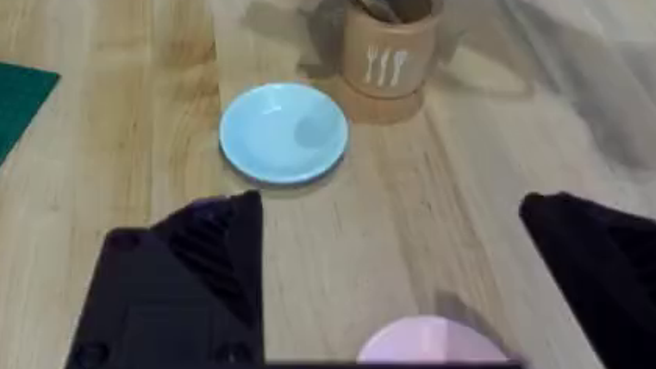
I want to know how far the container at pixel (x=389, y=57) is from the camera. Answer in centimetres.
Approximately 35.4 cm
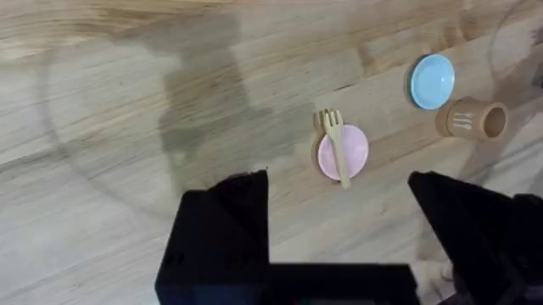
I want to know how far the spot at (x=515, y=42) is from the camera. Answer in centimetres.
Approximately 50.2 cm
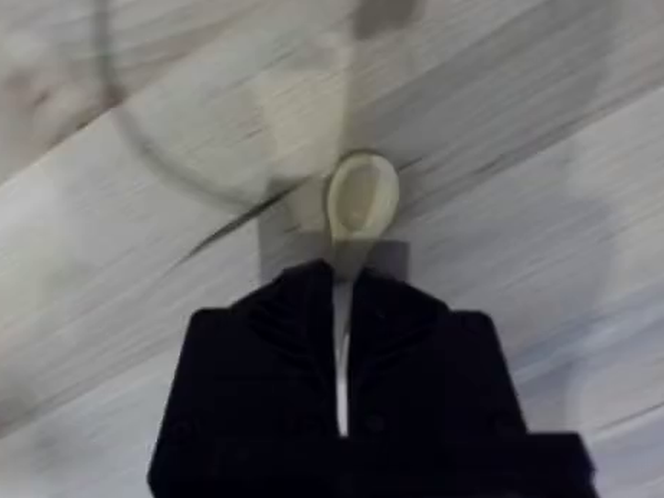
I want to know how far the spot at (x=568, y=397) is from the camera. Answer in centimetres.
Approximately 23.9 cm
